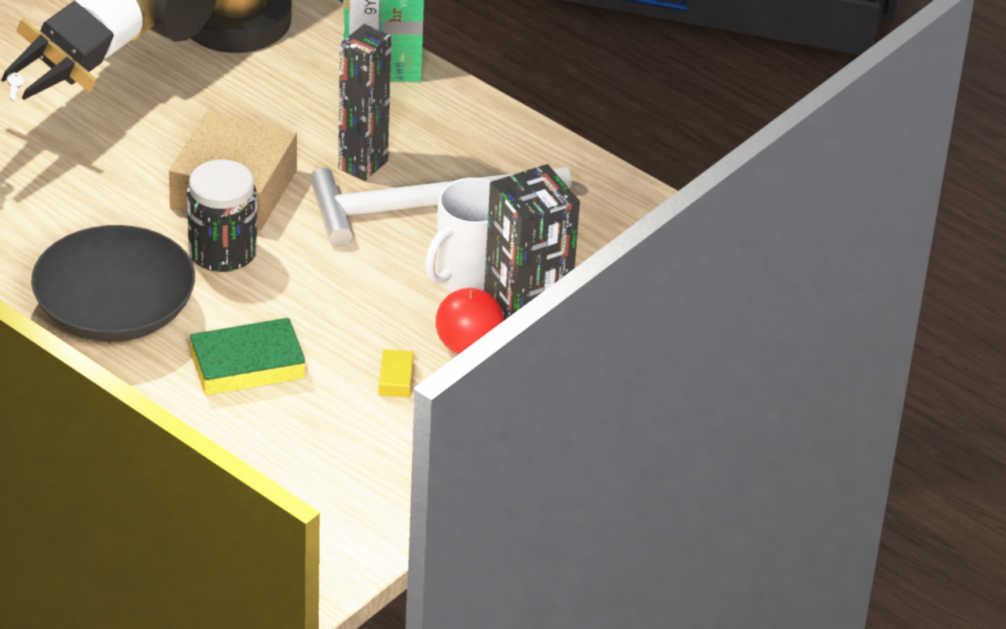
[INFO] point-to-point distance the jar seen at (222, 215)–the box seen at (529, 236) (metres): 0.35
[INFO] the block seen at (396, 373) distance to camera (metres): 3.48
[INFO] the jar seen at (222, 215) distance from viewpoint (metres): 3.55
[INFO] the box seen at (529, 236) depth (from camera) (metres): 3.44
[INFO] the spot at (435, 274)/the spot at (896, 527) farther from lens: spot at (896, 527)
